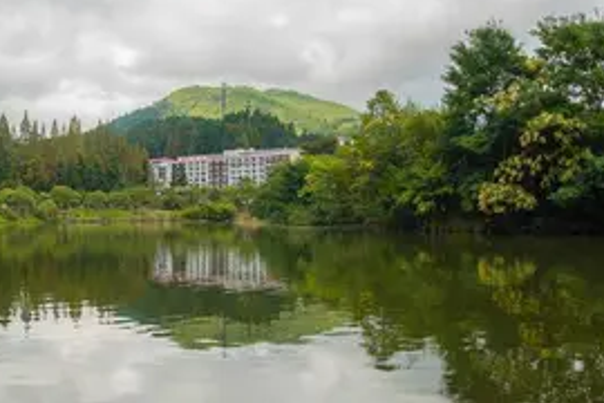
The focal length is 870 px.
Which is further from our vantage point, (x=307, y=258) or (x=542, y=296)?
(x=307, y=258)

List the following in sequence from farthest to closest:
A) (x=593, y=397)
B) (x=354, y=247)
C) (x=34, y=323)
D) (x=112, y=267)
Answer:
(x=354, y=247)
(x=112, y=267)
(x=34, y=323)
(x=593, y=397)

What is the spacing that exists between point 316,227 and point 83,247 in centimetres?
2550

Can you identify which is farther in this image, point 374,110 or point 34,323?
point 374,110

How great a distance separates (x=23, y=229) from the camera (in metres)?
75.6

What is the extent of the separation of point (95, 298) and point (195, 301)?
2097mm

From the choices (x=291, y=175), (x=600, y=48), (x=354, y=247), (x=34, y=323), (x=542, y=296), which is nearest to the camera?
(x=34, y=323)

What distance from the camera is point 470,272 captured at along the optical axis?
23.5m

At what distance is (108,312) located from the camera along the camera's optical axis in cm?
1550

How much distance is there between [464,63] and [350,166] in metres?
14.4

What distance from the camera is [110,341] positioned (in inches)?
477

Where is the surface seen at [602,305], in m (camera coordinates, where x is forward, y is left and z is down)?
(16.07, -5.25, 1.84)

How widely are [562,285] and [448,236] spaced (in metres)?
26.7

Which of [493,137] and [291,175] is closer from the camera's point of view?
[493,137]

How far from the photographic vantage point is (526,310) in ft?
50.6

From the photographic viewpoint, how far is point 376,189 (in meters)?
55.4

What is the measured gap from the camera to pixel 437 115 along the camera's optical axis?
52630 millimetres

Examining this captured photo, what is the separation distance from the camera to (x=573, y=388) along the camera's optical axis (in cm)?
922

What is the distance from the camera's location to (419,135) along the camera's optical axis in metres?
53.6

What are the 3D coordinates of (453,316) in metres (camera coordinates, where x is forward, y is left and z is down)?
(14.60, -2.43, 1.89)

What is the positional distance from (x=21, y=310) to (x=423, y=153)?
38.8 metres

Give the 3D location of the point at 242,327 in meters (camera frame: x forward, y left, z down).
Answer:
(13.77, 0.95, 2.01)

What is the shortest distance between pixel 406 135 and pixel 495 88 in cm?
843
